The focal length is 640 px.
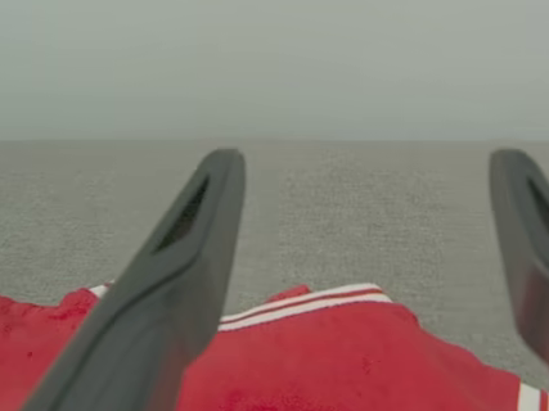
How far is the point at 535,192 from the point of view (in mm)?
93

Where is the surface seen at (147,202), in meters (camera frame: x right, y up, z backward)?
(-0.084, 0.003, -0.435)

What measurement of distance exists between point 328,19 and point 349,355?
0.418 metres

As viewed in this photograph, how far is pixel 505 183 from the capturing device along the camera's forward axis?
0.094m

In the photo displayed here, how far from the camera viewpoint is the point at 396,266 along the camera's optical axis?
0.349 metres

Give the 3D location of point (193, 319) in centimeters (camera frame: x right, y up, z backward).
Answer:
(-1.0, -1.5, -8.8)

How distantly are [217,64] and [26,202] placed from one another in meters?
0.262

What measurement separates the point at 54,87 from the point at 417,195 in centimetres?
45.7

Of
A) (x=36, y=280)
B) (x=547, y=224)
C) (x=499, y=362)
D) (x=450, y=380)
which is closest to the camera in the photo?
(x=547, y=224)

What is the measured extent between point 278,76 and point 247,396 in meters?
0.445

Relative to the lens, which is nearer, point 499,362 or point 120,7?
point 499,362

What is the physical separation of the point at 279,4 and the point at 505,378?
436 millimetres

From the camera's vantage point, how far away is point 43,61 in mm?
684

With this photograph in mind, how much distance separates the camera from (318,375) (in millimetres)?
245

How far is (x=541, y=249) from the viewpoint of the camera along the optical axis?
0.273 feet

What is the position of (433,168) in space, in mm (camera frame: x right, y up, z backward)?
(114, 26, -440)

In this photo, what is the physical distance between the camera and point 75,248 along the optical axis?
15.62 inches

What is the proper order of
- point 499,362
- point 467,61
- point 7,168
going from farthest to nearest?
point 467,61 → point 7,168 → point 499,362

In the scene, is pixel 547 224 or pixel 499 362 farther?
pixel 499 362

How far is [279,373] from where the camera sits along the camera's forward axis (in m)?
0.248

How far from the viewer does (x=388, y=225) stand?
38.1cm

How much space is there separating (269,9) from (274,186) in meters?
0.243

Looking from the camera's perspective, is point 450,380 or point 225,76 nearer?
point 450,380
